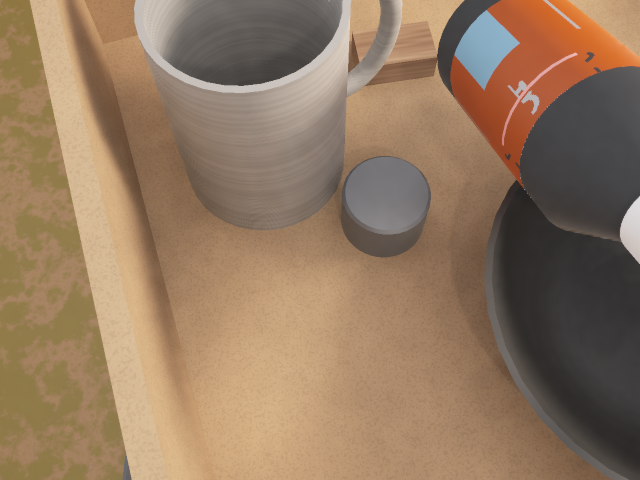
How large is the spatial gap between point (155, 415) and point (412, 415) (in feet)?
0.471

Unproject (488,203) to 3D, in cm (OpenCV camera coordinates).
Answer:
(8.3, -1.8, 36.0)

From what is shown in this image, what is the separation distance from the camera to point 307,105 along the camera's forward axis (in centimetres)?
27.2

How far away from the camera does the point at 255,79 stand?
37.0 centimetres

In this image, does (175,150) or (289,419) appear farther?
(175,150)

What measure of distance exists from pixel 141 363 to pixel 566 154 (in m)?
0.140

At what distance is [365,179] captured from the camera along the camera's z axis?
333mm

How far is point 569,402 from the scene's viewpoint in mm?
304

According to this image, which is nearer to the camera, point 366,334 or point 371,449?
point 371,449

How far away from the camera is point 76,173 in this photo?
23.4cm

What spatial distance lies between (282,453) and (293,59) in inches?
7.20

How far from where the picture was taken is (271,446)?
0.312 meters

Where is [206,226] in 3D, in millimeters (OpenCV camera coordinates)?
(-56, -7, 356)

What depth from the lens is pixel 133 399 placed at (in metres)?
0.204

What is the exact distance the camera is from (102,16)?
384 mm

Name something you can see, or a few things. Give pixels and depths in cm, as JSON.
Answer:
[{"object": "cylinder", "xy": [384, 206], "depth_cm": 32.7}]

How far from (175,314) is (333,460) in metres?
0.098

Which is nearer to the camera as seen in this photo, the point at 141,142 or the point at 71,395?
the point at 141,142
